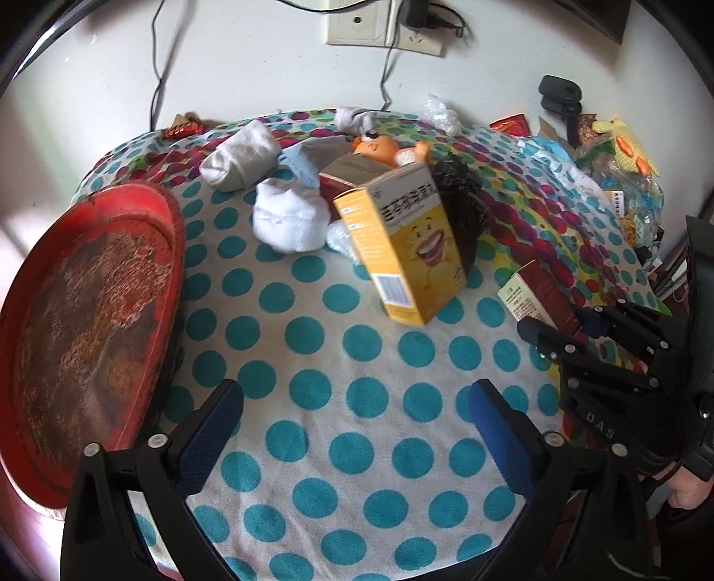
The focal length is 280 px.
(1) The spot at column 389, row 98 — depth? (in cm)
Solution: 34.8
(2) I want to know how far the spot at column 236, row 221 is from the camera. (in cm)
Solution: 21.7
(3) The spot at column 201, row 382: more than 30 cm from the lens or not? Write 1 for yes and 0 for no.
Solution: 0
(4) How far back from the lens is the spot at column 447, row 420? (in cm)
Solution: 14.9
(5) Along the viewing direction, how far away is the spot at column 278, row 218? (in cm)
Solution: 16.3
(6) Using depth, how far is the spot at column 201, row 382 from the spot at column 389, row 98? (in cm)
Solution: 45.2
